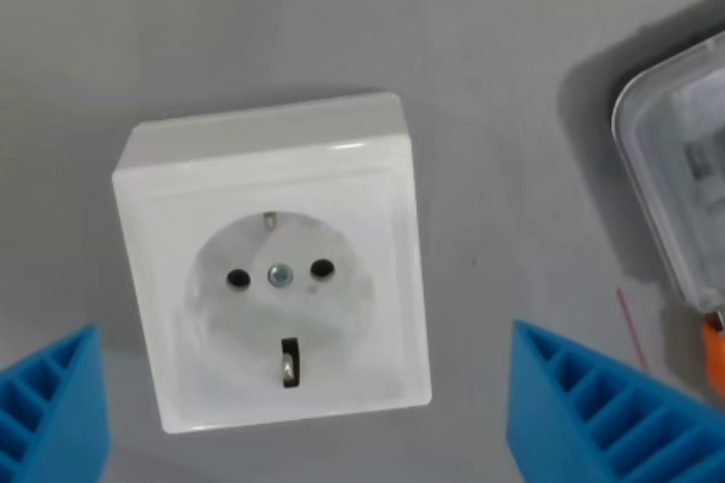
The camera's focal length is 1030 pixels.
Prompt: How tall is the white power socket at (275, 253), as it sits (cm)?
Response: 5.0

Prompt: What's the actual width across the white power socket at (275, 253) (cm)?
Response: 5.9

